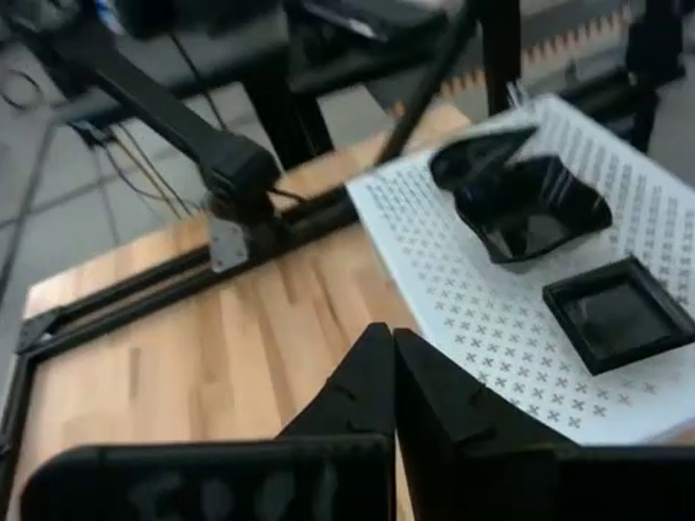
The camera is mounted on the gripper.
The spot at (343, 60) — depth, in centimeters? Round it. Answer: 86 cm
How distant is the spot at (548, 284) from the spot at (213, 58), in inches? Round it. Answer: 29 in
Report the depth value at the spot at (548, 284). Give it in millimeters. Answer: 331 mm
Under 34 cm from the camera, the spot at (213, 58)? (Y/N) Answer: N
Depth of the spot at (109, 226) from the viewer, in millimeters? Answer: 2429 mm
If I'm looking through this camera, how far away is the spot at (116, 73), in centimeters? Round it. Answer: 55 cm
